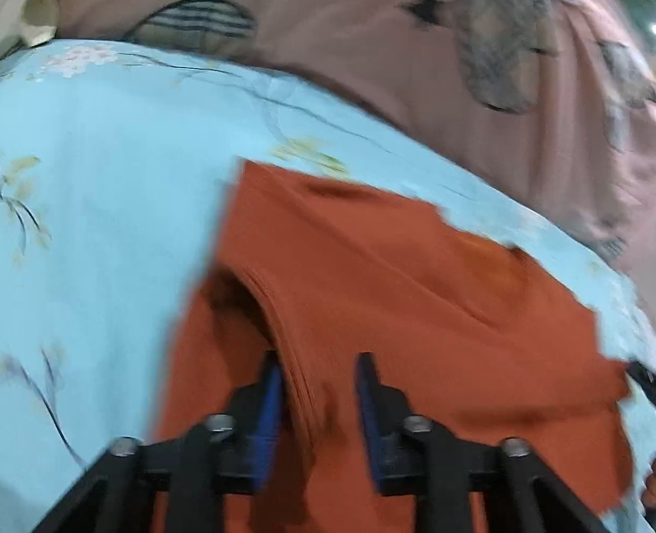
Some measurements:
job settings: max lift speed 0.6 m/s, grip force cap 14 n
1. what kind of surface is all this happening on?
it looks like a bed covered with a light blue sheet that has a plant and flower print.
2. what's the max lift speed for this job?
the max lift speed is 0.6 m/s.
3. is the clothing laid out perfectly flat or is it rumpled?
rumpled and loosely folded
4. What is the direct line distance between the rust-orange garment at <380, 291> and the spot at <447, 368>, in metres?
Around 0.070 m.
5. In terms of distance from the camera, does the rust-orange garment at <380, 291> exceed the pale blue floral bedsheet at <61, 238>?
Yep
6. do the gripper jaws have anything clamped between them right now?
no, the jaws look open with nothing clamped between them, though they're right over the orange cloth.
